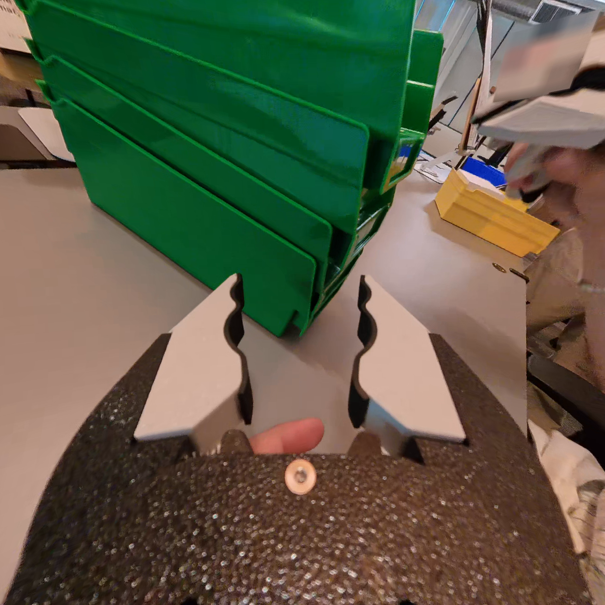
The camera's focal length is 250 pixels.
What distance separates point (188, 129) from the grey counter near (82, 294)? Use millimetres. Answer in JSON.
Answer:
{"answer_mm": 154}
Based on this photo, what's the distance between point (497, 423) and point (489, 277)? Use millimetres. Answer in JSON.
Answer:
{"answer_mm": 585}
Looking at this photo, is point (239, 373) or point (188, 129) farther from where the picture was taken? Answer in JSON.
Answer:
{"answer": "point (188, 129)"}
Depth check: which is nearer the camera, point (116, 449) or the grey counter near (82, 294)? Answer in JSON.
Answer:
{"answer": "point (116, 449)"}
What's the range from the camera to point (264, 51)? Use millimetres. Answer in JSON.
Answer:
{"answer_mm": 120}
